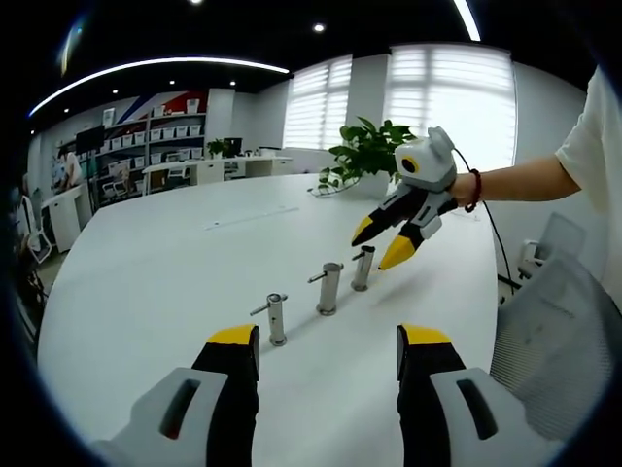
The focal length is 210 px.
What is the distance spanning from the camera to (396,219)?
277 millimetres

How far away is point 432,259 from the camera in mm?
404

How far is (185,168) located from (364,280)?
4.678 m

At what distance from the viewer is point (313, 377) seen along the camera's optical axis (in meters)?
0.159

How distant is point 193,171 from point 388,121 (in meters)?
2.963

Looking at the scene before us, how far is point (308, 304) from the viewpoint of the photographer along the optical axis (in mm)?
256

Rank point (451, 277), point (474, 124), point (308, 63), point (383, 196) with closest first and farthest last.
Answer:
point (451, 277)
point (383, 196)
point (474, 124)
point (308, 63)

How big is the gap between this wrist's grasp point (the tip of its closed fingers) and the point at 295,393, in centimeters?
8.8

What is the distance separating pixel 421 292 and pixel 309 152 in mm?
3685

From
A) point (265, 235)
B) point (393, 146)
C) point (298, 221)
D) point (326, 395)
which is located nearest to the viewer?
point (326, 395)

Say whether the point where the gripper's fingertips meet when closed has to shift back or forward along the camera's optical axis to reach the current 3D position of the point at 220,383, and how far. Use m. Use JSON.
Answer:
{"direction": "back", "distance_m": 0.068}

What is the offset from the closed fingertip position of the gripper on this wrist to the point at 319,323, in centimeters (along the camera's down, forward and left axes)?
(4.3, 11.2, 1.0)

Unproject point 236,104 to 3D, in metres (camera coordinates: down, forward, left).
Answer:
(-3.551, 4.291, 2.353)

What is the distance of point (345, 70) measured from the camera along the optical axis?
259.4cm

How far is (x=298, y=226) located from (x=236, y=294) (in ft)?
0.878

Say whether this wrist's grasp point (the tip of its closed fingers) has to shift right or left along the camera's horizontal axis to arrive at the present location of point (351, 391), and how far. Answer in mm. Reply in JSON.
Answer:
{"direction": "right", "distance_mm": 21}

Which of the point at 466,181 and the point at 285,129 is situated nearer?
the point at 466,181

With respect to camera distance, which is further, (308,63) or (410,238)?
(308,63)

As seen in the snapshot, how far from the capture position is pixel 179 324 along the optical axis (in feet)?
0.597

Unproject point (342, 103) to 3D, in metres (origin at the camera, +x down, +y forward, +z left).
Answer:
(-2.183, 2.838, -0.296)

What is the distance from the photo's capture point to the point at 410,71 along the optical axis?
1.883 m

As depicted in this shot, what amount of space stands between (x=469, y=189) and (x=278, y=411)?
0.347 metres

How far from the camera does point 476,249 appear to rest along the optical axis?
0.481 metres

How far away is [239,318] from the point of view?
215mm

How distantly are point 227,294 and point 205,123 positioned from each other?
17.806 ft

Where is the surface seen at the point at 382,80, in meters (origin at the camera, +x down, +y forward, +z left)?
(-2.208, 2.183, -0.815)
